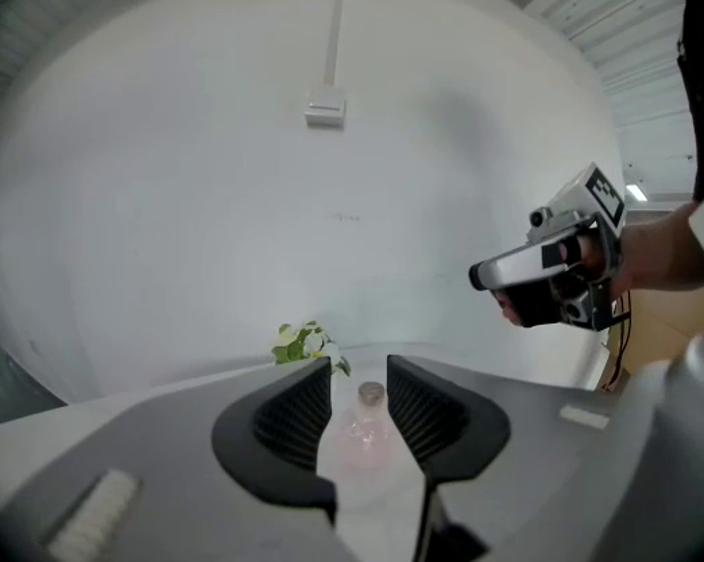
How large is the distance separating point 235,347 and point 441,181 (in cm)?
69.9

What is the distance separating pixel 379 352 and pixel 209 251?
50.3 cm

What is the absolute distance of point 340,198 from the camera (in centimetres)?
45.0

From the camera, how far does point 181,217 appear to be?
1.332 feet

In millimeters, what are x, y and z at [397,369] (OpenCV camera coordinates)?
(23, 47, 102)

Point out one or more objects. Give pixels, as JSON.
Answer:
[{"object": "bottle", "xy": [368, 427]}]

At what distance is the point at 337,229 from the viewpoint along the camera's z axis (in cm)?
46.5

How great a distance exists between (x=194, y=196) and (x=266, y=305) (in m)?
0.320

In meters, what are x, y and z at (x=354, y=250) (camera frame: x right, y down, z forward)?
(0.004, -0.074, 0.481)

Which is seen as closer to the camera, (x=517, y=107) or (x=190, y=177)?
(x=190, y=177)

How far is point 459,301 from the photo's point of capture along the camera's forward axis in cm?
55.5

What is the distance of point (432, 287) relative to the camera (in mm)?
532

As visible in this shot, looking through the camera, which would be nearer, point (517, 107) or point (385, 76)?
point (385, 76)

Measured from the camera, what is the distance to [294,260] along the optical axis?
46.8 centimetres

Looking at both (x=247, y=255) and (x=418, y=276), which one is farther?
(x=418, y=276)

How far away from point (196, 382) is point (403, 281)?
64.1cm

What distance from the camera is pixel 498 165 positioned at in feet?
1.571

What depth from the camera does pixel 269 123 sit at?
384 mm
